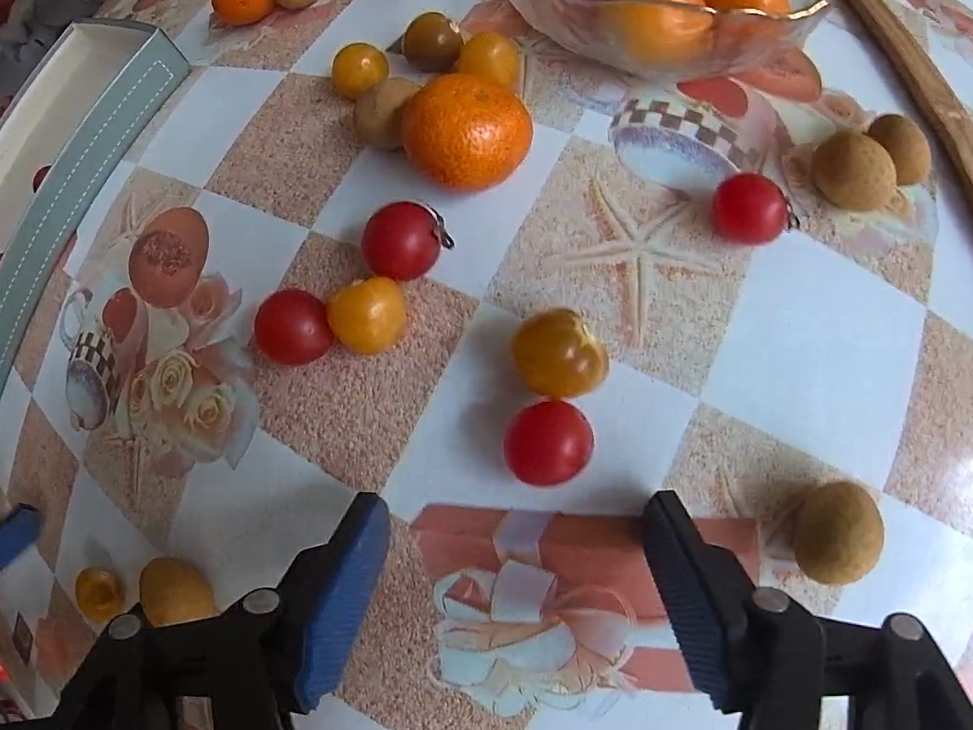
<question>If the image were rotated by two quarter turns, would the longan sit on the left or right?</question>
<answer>left</answer>
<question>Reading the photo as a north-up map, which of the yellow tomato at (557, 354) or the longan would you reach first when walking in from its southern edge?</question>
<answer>the longan</answer>
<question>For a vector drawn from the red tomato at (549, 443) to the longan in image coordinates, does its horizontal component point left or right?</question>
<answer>right</answer>
